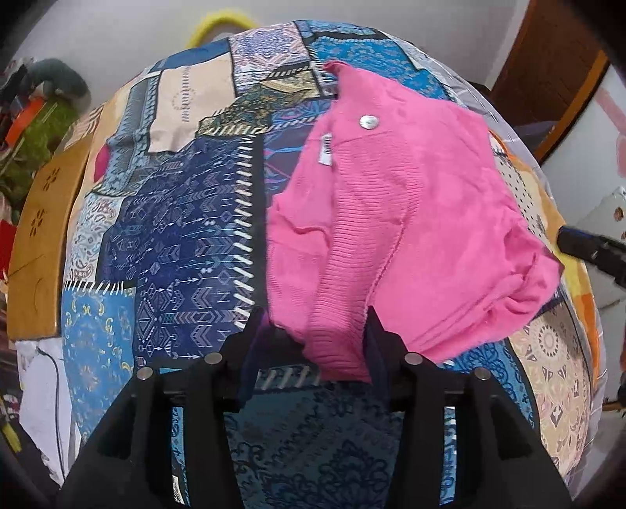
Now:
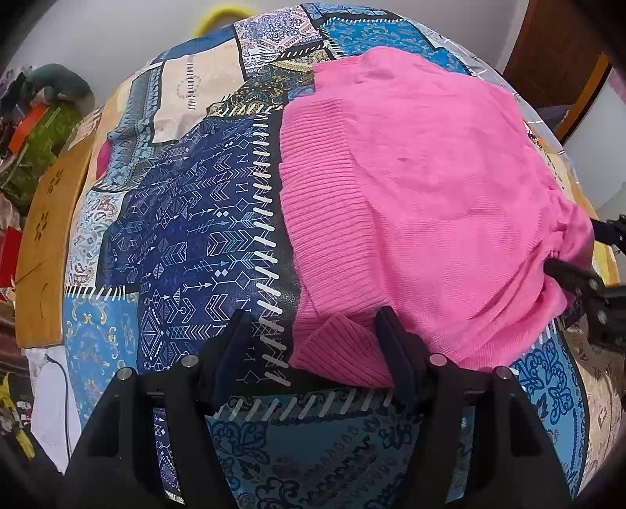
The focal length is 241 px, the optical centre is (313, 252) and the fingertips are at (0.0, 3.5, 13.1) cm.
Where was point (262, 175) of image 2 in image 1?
[243, 193]
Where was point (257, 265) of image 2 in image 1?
[236, 266]
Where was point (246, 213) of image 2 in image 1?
[229, 223]
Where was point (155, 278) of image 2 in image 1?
[151, 274]
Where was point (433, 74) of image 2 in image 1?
[400, 101]
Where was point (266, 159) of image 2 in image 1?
[248, 179]
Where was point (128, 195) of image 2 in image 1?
[126, 201]
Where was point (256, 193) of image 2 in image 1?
[237, 207]
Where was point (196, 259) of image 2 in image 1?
[187, 259]
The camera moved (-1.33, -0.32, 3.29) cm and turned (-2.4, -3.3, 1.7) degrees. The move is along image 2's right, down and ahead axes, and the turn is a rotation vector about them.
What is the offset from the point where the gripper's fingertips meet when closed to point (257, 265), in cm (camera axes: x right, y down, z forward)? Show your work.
Match in image 1: (236, 266)
Lens distortion: small
Corrected for the turn = (236, 266) rotated by (2.4, 3.3, -1.7) degrees = (251, 258)
Shift in y = 258 − 265 = -7 px, too small to triangulate
Depth by eye ≈ 13.7 cm
Right of the camera = (x − centre x) × depth ÷ focal length = (257 − 313) × 13.7 ÷ 241 = -3.2 cm
Down from the camera = (y − centre y) × depth ÷ focal length = (265 − 252) × 13.7 ÷ 241 = 0.7 cm
From the fingertips = (right, down, depth) − fingertips = (-3.2, 0.7, 13.7) − (0.0, 3.5, 13.1) = (-3.2, -2.8, 0.6) cm
Between the fingers? no
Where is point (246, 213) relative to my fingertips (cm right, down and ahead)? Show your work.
Match in image 1: (229, 223)
Lens distortion: small
Corrected for the turn = (229, 223) rotated by (2.4, 3.3, -1.7) degrees = (243, 216)
Shift in x = 243 − 246 = -3 px, too small to triangulate
Depth by eye ≈ 15.0 cm
Right of the camera = (x − centre x) × depth ÷ focal length = (246 − 313) × 15.0 ÷ 241 = -4.2 cm
Down from the camera = (y − centre y) × depth ÷ focal length = (213 − 252) × 15.0 ÷ 241 = -2.4 cm
From the fingertips = (right, down, depth) − fingertips = (-4.2, -2.4, 15.0) − (0.0, 3.5, 13.1) = (-4.2, -5.9, 1.9) cm
Between the fingers? no
